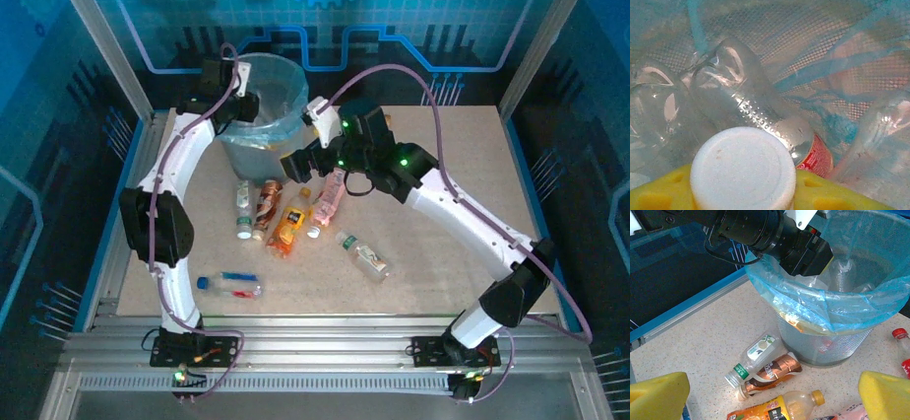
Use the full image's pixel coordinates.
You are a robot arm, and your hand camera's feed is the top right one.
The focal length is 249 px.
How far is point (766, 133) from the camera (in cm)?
7.9
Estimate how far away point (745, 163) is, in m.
0.072
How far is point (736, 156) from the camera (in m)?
0.073
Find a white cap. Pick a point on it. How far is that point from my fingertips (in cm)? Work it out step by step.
Where the fingertips would meet: pixel (744, 184), depth ≈ 9.3 cm
White cap: pixel (743, 178), depth ≈ 6.9 cm
Ahead = object depth - fingertip depth = 6.9 - 9.3 = -2.4 cm
Right of the fingertips ≈ -0.1 cm
Down from the fingertips ≈ -1.1 cm
Straight-line distance = √(ahead² + right² + down²) = √((-2.4)² + (-0.1)² + (-1.1)²) = 2.6 cm
